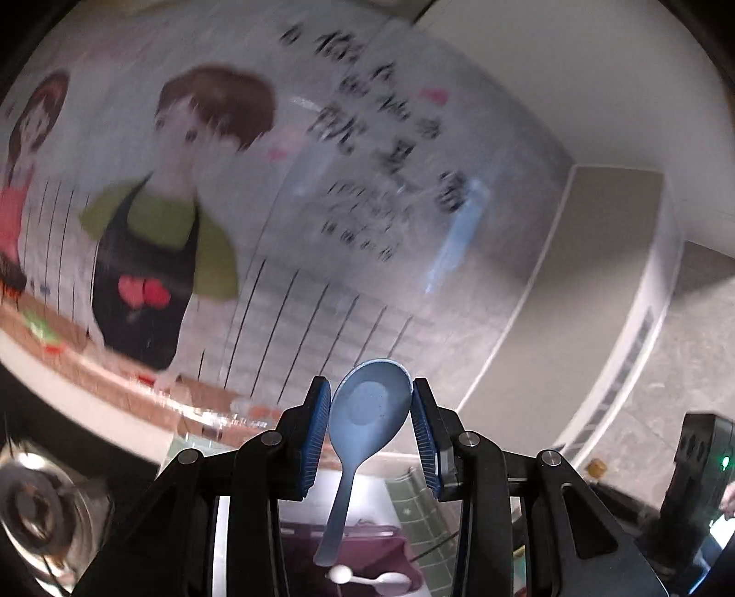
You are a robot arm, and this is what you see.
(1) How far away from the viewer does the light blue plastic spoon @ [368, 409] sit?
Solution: 0.126 m
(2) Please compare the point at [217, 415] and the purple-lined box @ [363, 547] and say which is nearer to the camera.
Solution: the purple-lined box @ [363, 547]
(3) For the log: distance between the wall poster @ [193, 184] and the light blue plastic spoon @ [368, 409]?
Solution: 0.306 m
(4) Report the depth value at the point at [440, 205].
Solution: 0.340 m
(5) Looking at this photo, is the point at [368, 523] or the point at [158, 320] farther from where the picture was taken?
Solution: the point at [368, 523]
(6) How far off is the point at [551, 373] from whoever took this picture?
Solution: 0.338 m
